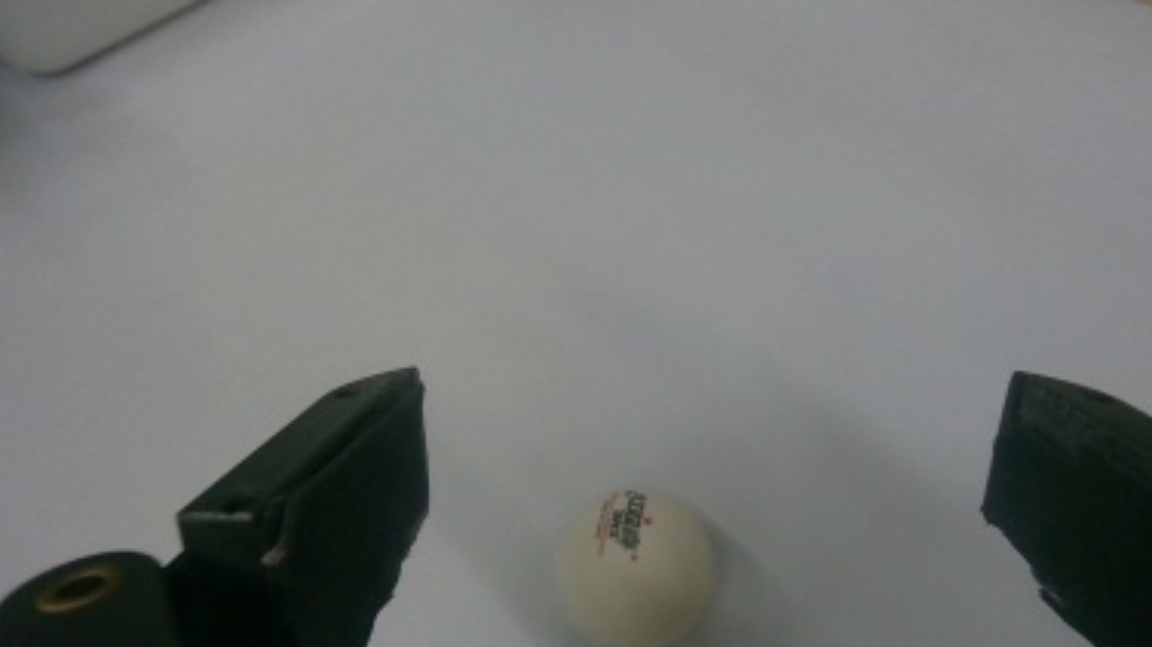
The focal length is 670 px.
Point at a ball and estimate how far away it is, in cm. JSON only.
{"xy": [635, 565], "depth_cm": 15.2}
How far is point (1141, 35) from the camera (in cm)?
29.9
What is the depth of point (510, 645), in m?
0.182
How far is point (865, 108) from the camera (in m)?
0.284
